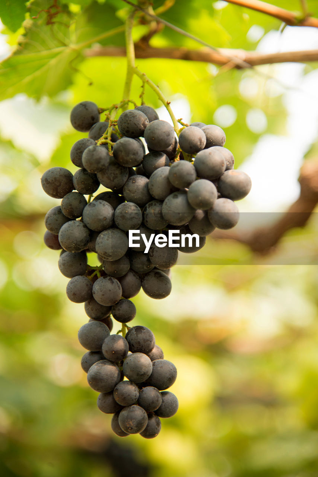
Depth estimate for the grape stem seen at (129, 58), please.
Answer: 32.4 cm
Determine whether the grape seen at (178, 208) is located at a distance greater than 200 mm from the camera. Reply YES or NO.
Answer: YES
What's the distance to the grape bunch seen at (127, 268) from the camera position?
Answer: 29.0 cm
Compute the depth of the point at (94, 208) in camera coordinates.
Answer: 27.7 cm
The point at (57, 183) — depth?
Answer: 28.9 cm
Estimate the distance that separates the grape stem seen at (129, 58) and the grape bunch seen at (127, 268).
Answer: 13.7 cm
